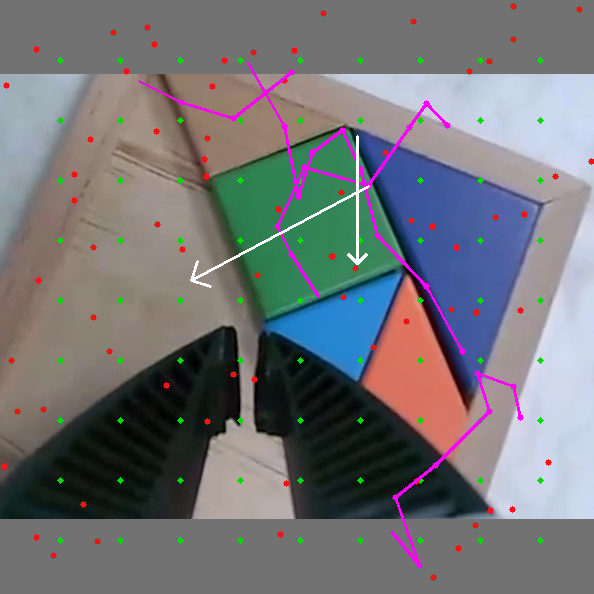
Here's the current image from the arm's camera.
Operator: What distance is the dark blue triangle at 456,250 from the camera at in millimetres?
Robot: around 147 mm
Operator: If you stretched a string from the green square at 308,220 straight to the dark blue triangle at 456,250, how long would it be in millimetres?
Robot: around 34 mm
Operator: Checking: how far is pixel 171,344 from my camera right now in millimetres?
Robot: around 149 mm
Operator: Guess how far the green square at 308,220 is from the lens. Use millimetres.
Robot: around 145 mm
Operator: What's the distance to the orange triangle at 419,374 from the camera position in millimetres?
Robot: around 144 mm
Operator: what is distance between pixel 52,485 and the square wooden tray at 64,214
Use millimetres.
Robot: around 76 mm
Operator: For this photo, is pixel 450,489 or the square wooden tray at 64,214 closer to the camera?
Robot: pixel 450,489
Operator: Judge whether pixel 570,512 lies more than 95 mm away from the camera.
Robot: yep
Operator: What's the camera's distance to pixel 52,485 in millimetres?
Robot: around 88 mm
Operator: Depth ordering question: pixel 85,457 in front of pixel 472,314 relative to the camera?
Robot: yep
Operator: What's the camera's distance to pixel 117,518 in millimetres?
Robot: around 83 mm
